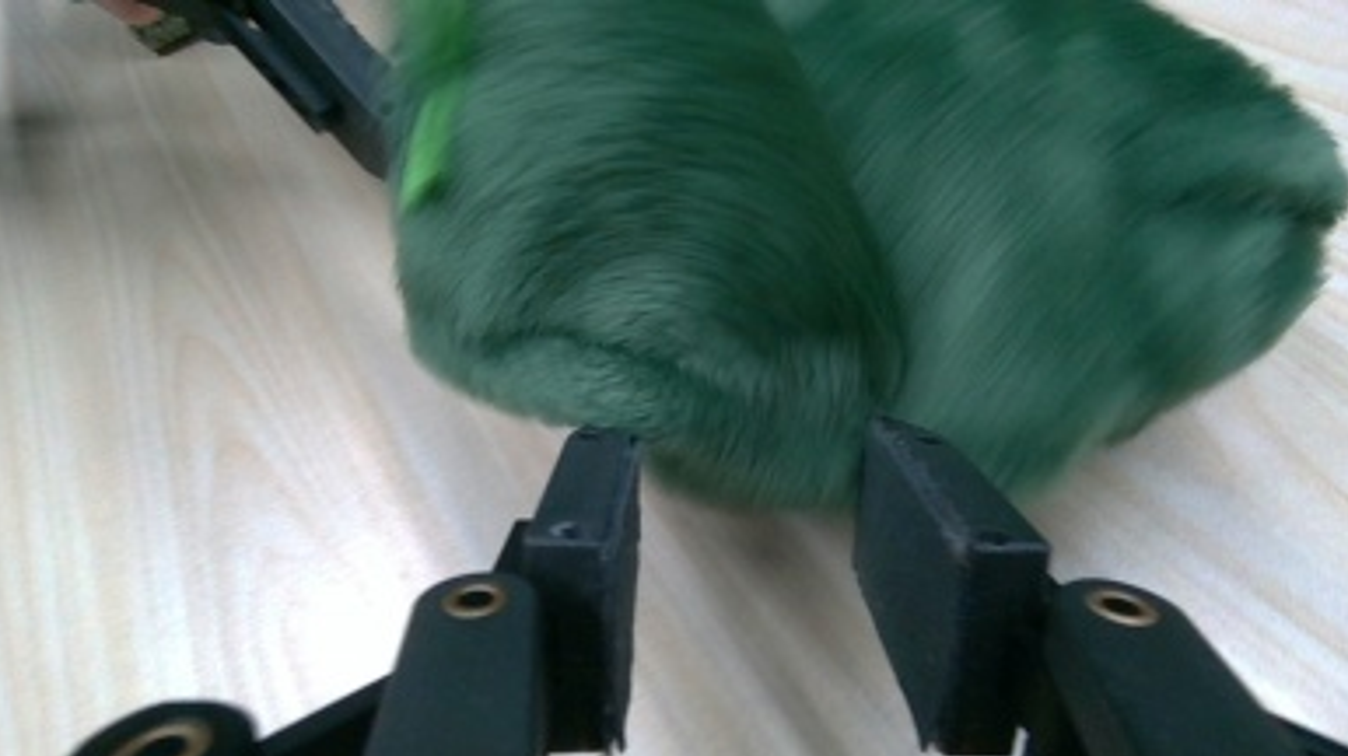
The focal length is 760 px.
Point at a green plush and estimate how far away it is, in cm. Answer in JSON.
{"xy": [950, 215], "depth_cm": 12.6}
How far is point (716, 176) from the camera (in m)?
0.117
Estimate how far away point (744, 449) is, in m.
0.118
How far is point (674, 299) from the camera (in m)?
0.118
